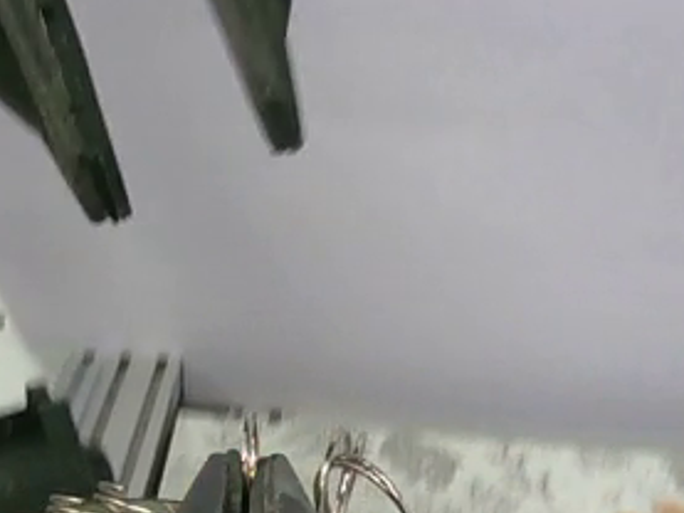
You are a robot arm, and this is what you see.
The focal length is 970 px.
**Question:** Length of the straight line joining the point at <75, 223> and the point at <164, 326>?
Options: 2.3 centimetres | 10.7 centimetres | 5.0 centimetres
**Answer:** 10.7 centimetres

**Question:** So how far is the point at <151, 455> from the point at <416, 90>?
Options: 112.6 centimetres | 73.2 centimetres | 30.9 centimetres | 47.6 centimetres
**Answer:** 30.9 centimetres

**Question:** Estimate depth: the point at <164, 326>.
Options: 134.2 centimetres | 75.9 centimetres
**Answer:** 75.9 centimetres

